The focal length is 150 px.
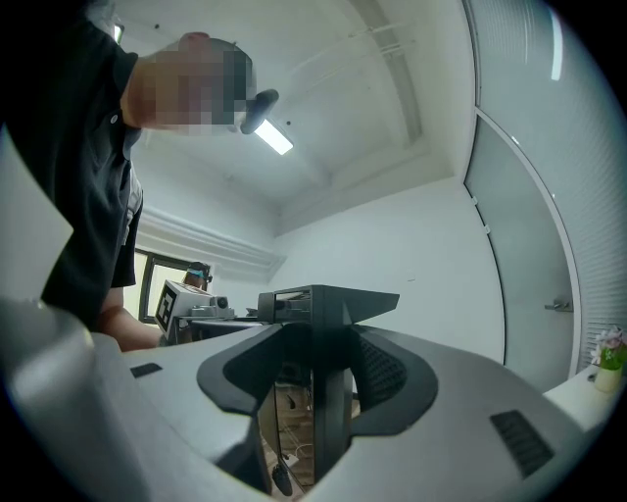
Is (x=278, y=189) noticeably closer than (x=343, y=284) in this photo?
No

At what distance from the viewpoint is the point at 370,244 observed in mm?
1761

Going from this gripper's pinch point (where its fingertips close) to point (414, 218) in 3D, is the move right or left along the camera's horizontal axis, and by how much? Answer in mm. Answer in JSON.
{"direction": "right", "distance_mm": 1164}

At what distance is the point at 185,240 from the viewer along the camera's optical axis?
65.56 inches

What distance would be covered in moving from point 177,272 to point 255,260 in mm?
1252

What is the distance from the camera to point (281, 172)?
7.850ft

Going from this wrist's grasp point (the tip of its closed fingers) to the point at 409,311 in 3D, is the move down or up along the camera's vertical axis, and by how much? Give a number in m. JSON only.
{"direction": "down", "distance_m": 0.566}

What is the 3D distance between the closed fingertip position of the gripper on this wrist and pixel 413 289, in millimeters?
1644

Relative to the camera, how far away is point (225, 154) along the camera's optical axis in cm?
191.0

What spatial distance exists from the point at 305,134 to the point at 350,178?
999 millimetres

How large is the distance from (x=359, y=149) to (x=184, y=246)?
302.8 centimetres

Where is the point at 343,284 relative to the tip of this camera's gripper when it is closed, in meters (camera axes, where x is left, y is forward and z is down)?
(-0.362, 1.715, 0.375)

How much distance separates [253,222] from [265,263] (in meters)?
0.804

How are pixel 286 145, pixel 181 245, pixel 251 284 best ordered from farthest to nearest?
pixel 251 284, pixel 181 245, pixel 286 145

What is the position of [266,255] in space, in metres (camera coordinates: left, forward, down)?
(0.805, 2.397, 0.075)

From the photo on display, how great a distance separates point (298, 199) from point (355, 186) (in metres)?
1.212

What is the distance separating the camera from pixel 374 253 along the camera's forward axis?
1700 mm

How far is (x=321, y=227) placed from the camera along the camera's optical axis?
2.304 m

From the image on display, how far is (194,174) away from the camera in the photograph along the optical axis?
6.016 feet

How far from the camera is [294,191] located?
285.6 centimetres

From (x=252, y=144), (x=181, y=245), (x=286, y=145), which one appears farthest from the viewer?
(x=252, y=144)

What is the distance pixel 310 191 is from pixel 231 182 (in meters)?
1.487

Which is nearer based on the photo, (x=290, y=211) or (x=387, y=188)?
(x=387, y=188)

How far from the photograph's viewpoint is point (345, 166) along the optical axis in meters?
2.415

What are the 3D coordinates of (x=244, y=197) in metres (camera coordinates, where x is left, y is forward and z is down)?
(1.325, 2.528, -1.000)

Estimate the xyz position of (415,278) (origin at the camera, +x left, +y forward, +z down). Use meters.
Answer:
(-1.050, 1.358, 0.292)

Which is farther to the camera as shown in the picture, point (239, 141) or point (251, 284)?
point (251, 284)
